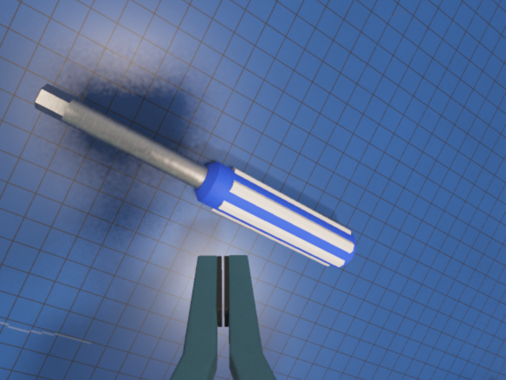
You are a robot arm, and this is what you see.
What's the remaining forward stroke to the screwdriver? Answer in millimeters. Leave out the unit.
34

Is point 61,50 right of the gripper or left of it?
left

How far forward is point 210,216, measured from the fingertips along where the gripper points? Answer in millimeters. Leave out the unit.
42

How far is the screwdriver displaced sideways from the gripper fingers? Answer in millimeters. Leave out the unit. Use signs: + is right.
-4

